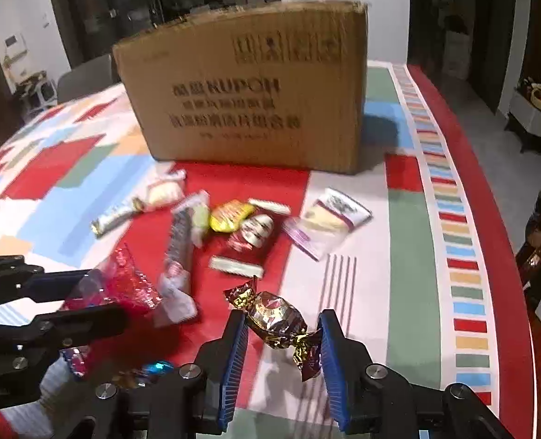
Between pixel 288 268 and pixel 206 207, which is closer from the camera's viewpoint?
pixel 288 268

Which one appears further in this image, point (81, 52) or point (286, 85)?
point (81, 52)

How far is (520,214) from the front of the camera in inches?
42.78

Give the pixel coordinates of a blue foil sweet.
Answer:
(154, 370)

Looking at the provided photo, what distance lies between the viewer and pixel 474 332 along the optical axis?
0.453ft

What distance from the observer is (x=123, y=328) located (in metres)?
0.132

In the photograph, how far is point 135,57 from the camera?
0.218m

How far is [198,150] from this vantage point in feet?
0.955

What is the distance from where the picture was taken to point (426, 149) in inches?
11.00

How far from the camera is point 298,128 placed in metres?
0.236

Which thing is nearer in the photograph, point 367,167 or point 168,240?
point 168,240

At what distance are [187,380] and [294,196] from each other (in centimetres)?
19.3

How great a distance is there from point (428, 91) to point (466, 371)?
1.458 ft

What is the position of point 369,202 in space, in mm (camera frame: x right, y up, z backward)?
(83, 15, -231)

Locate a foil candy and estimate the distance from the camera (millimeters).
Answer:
[275, 322], 115 millimeters

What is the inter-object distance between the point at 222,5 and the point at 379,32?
2.776 m

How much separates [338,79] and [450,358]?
0.668ft

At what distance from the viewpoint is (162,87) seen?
23.9cm

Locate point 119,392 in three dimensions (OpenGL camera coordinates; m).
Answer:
(-0.045, -0.049, -0.064)
